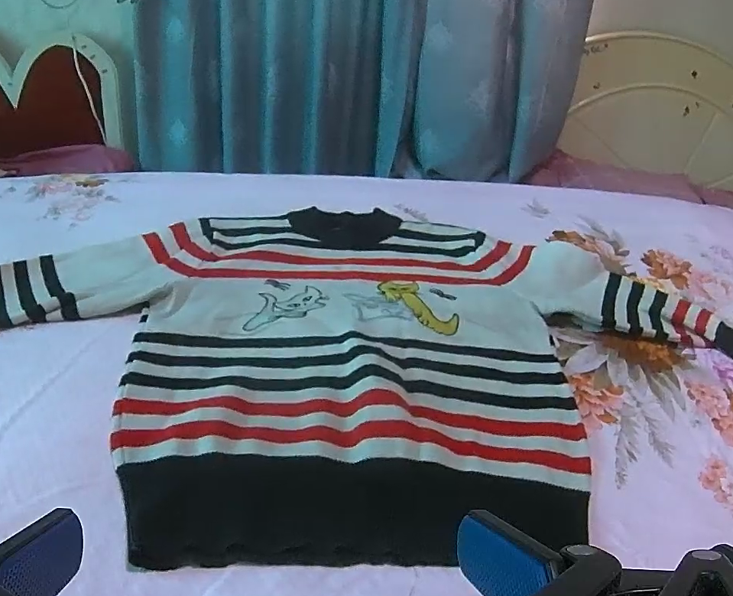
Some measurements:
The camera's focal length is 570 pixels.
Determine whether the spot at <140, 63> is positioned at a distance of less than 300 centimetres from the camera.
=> Yes.
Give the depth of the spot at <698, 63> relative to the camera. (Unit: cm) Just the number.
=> 187.2
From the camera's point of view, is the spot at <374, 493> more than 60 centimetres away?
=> No.
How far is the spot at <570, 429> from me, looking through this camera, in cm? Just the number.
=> 48.1
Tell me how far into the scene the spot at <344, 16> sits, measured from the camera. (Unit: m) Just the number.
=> 1.711
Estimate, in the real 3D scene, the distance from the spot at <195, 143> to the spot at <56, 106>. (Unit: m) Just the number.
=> 0.525
